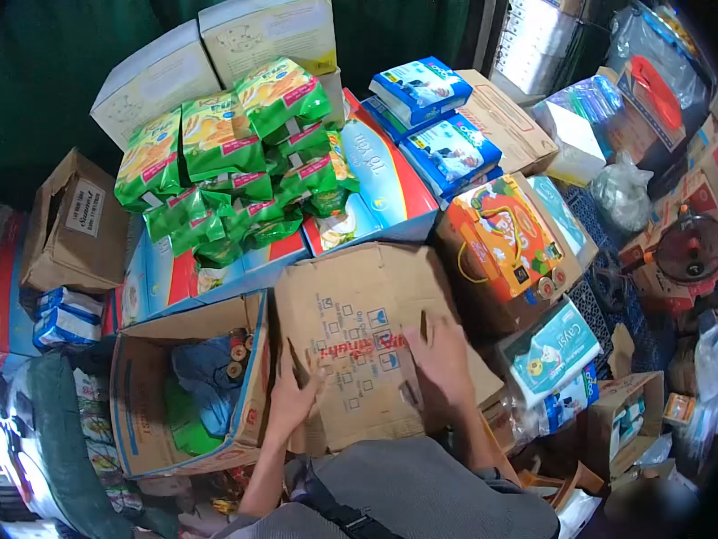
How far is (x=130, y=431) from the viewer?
0.408 m

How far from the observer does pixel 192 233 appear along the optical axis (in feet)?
1.328

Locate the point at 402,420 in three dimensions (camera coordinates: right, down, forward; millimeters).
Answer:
(84, 277, 450)

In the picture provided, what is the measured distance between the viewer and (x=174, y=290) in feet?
1.746

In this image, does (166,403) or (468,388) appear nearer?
(468,388)

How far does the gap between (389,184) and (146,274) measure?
2.109ft

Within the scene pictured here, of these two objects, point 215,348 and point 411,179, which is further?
point 215,348

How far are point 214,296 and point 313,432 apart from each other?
36.2 cm

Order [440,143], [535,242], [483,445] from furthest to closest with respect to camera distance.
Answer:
[440,143] → [535,242] → [483,445]

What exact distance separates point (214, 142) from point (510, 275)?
1.894 ft

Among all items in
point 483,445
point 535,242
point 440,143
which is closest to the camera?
point 483,445

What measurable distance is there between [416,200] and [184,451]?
0.918m

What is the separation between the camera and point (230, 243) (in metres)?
0.509

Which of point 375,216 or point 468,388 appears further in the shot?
point 375,216

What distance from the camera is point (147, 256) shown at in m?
0.562

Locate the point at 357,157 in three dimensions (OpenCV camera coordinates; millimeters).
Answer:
(0, -273, 634)

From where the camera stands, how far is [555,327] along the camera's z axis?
601mm

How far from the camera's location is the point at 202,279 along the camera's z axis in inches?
21.00

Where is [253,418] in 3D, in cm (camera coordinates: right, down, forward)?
(-19.4, 28.3, 43.7)

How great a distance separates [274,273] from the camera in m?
0.573

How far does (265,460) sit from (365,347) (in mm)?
278

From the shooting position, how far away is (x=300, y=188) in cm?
42.9

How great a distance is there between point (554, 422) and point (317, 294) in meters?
0.728
